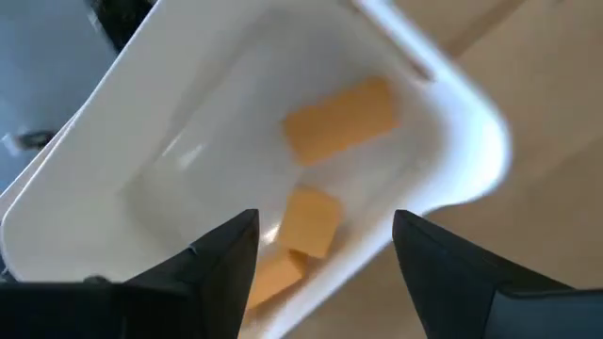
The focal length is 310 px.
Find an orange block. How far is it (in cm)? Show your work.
Pixel: (335, 123)
Opposite edges: (290, 144), (394, 97)
Apparent size = sqrt((394 - 290)^2 + (144 - 97)^2) = 114 px
Actual size ≈ 6.6 cm
Distance from the camera = focal length * actual size / apparent size = 310 * 6.6 / 114 = 17.9 cm
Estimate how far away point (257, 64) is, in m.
0.193
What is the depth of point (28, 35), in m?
1.142
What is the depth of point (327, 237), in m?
0.192
